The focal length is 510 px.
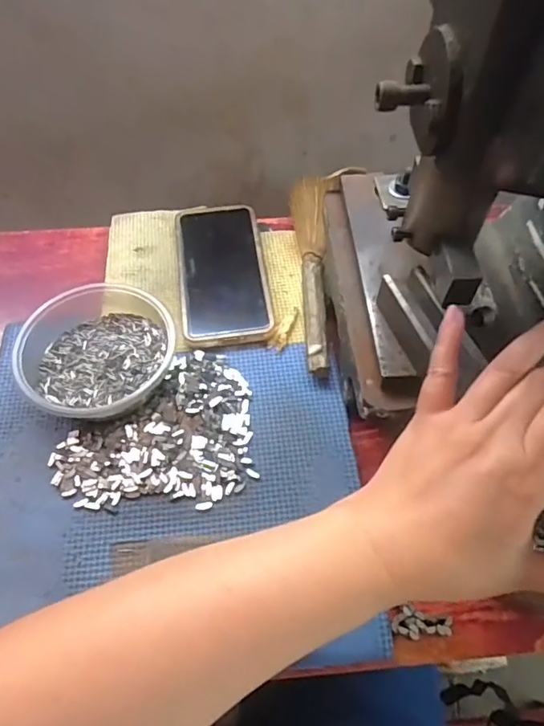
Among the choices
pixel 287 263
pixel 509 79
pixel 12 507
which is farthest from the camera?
pixel 287 263

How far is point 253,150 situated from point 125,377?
388 mm

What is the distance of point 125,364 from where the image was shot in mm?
386

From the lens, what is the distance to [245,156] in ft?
2.12

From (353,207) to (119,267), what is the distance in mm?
223

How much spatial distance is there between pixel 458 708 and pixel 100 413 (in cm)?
95.1

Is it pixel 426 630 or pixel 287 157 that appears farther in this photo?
pixel 287 157

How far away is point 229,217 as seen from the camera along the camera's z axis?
0.50m

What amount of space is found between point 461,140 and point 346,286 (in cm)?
14.9

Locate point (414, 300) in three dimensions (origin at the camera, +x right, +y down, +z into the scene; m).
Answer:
(0.094, -0.041, 0.341)

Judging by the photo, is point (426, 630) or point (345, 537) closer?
point (345, 537)

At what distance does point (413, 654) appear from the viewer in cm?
31.7

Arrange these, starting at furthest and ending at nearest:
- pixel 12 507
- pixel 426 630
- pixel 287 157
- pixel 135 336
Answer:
1. pixel 287 157
2. pixel 135 336
3. pixel 12 507
4. pixel 426 630

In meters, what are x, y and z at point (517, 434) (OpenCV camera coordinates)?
(0.115, 0.033, 0.242)

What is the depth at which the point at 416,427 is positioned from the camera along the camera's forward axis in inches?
11.05

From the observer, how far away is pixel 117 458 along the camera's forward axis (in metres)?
0.37

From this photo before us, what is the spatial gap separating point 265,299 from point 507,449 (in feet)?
0.83

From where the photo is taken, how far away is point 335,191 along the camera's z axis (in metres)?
0.43

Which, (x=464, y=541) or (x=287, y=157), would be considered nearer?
(x=464, y=541)

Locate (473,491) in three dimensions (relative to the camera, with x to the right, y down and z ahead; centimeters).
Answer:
(9.3, 5.9, 23.7)

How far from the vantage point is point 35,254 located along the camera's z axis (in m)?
0.50

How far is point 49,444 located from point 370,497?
0.25 meters

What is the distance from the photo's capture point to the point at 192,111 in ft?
1.99
